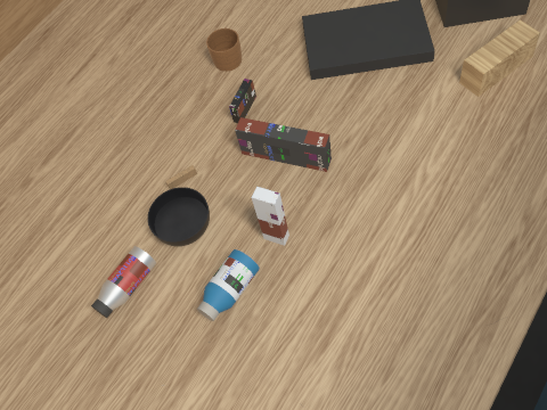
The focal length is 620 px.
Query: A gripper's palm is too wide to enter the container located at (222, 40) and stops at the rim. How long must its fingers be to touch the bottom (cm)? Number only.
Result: 5
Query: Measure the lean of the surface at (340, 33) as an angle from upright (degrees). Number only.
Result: 90
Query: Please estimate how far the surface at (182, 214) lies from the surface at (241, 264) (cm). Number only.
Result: 16
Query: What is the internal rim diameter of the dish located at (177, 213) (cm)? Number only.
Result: 9
